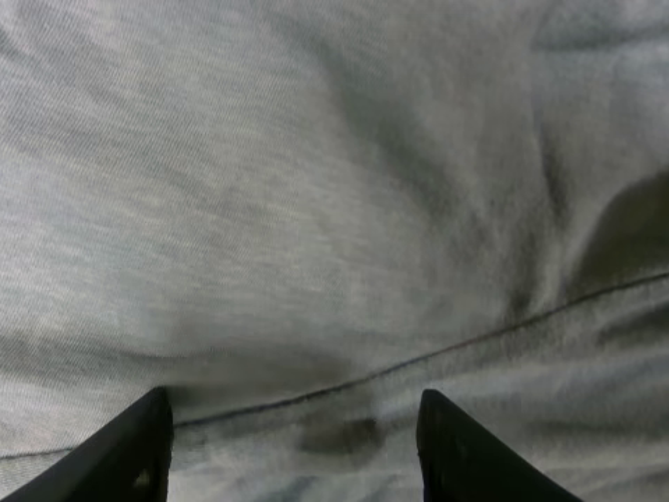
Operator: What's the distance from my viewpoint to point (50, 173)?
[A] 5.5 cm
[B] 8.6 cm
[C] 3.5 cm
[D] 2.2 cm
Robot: [B]
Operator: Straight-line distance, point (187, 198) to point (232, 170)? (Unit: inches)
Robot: 0.4 in
